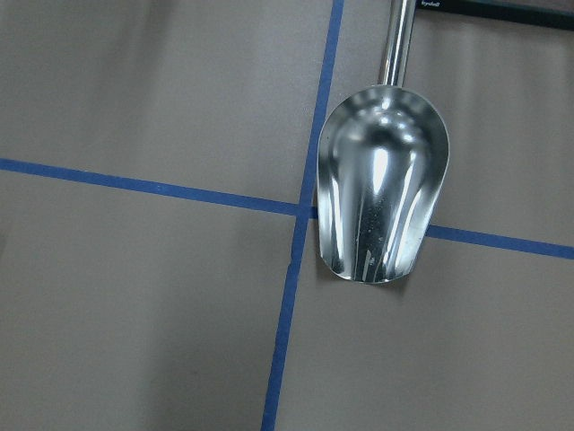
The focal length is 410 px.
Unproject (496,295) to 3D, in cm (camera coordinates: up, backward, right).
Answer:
(-6.3, -32.0, 16.1)

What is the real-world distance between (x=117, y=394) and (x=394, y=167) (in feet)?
0.884

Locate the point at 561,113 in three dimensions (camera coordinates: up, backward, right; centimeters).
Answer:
(8.4, -34.6, 22.9)

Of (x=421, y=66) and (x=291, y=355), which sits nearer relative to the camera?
(x=291, y=355)

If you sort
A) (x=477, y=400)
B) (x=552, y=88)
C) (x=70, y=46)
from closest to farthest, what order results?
(x=477, y=400), (x=552, y=88), (x=70, y=46)

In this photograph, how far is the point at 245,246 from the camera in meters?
0.333

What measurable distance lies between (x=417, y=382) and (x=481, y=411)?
0.050 meters

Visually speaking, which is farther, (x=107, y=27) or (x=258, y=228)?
(x=107, y=27)

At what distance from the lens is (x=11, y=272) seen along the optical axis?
0.334 m

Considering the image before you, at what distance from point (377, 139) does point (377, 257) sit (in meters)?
0.088

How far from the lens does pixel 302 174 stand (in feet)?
1.127

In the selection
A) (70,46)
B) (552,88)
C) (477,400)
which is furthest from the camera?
(70,46)

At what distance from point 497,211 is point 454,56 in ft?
0.456

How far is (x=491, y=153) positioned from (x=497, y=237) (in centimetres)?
6.9

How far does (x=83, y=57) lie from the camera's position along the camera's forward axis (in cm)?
37.0

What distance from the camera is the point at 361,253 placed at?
0.312 m

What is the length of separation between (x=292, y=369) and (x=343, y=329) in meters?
0.048

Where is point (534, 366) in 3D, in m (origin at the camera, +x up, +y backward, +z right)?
(-0.114, -0.310, 0.184)

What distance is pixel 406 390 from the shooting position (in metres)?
0.309

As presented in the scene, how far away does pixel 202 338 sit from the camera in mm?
320

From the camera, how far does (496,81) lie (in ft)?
1.158

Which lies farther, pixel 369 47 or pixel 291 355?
pixel 369 47

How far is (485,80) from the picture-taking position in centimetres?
35.3
